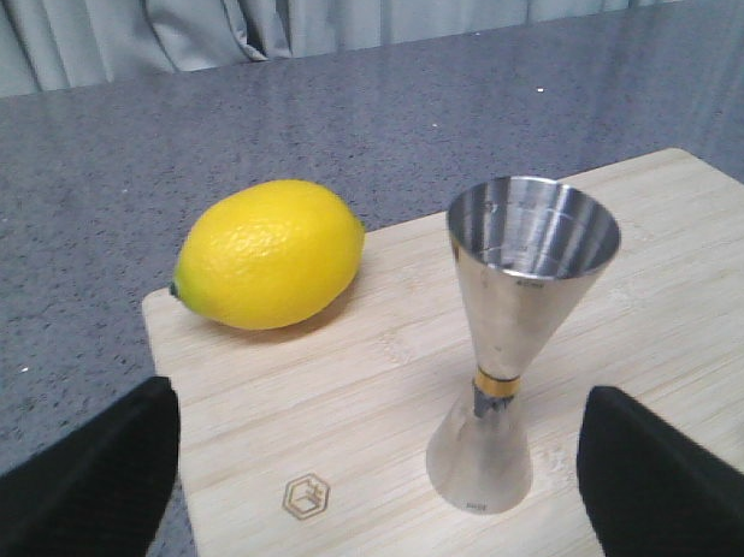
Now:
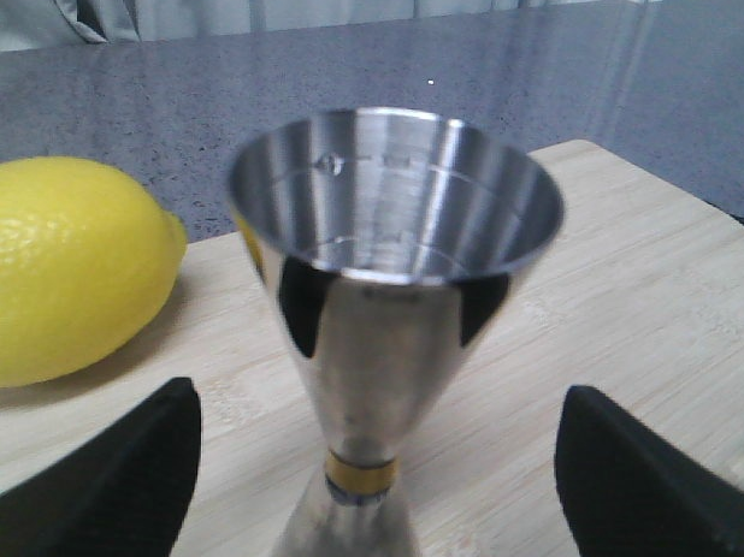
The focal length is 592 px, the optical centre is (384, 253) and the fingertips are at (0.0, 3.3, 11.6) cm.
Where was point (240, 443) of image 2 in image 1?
[404, 375]
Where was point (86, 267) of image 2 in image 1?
[316, 255]
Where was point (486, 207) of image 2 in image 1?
[581, 235]
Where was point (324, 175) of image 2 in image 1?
[489, 212]
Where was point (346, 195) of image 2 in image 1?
[499, 223]
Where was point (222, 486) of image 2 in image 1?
[395, 400]
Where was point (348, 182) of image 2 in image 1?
[501, 216]
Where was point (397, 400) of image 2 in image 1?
[523, 342]
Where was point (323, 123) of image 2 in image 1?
[493, 184]
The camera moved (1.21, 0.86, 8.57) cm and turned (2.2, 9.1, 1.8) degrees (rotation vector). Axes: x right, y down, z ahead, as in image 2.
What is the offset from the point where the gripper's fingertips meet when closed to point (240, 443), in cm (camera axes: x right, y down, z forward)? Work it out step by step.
In image 1: (404, 375)
Lens distortion: small
Corrected for the turn = (404, 375) rotated by (-2.2, -9.1, -1.8) degrees = (314, 401)
Disparity in x = 314 − 240 = 74 px
Pixels from centre = 314 − 384 = -70 px
Depth = (focal length × move right − pixels from centre × move ahead) / disparity = (592 × 1.21 − (-70) × 8.57) / 74 = (716.32 − (-599.9)) / 74 = 1316.22 / 74 = 17.8 cm
Right of the camera = (x − centre x) × depth / focal length = (240 − 384) × 17.8 / 592 = -4.3 cm
Down from the camera = (y − centre y) × depth / focal length = (443 − 253) × 17.8 / 592 = 5.7 cm
From the fingertips = (right, down, depth) − fingertips = (-4.3, 5.7, 17.8) − (0.0, 3.3, 11.6) = (-4.3, 2.4, 6.2) cm
Between the fingers? no
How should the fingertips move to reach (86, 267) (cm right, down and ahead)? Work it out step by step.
In image 1: (316, 255)
Lens distortion: small
Corrected for the turn = (316, 255) rotated by (-2.2, -9.1, -1.8) degrees = (218, 282)
Disparity in x = 218 − 86 = 132 px
Pixels from centre = 218 − 384 = -166 px
Depth = (focal length × move right − pixels from centre × move ahead) / disparity = (592 × 1.21 − (-166) × 8.57) / 132 = (716.32 − (-1422.62)) / 132 = 2138.94 / 132 = 16.2 cm
Right of the camera = (x − centre x) × depth / focal length = (86 − 384) × 16.2 / 592 = -8.2 cm
Down from the camera = (y − centre y) × depth / focal length = (267 − 253) × 16.2 / 592 = 0.4 cm
From the fingertips = (right, down, depth) − fingertips = (-8.2, 0.4, 16.2) − (0.0, 3.3, 11.6) = (-8.2, -2.9, 4.6) cm
Between the fingers? no
